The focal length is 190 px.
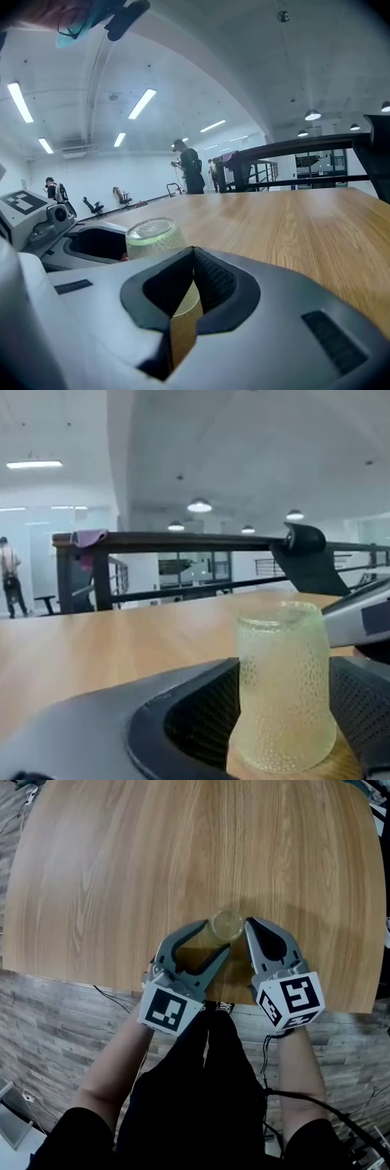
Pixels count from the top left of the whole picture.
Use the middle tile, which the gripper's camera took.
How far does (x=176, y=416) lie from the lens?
2.522m

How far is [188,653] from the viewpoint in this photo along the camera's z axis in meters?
0.310

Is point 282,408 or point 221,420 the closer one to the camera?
point 282,408

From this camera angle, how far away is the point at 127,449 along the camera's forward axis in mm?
1953

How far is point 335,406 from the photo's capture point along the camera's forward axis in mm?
1591

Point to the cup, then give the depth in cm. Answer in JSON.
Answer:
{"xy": [283, 687], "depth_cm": 8.6}

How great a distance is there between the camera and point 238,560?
20.558 ft

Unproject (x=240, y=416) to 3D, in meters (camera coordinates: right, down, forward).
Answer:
(0.442, -2.588, 2.329)

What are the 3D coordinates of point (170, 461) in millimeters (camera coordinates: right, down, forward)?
(-658, -2453, 3674)

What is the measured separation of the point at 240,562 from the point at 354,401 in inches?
208.46

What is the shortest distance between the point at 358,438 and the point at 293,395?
62.55 inches

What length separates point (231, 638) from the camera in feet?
1.141

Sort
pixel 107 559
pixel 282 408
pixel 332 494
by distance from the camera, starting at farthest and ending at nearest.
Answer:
pixel 332 494, pixel 282 408, pixel 107 559

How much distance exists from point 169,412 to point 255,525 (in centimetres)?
420.1

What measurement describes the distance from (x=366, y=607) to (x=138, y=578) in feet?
20.260

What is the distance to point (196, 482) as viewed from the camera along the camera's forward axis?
441.6cm

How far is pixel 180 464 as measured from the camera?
12.421ft

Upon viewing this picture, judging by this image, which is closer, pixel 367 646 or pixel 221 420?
pixel 367 646
